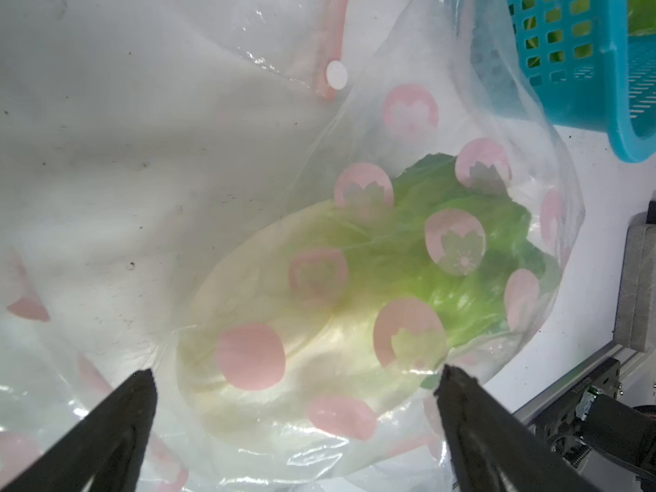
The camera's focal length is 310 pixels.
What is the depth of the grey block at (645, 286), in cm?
40.6
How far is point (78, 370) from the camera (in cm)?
15.3
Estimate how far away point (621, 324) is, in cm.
45.0
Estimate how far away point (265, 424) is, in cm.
11.8
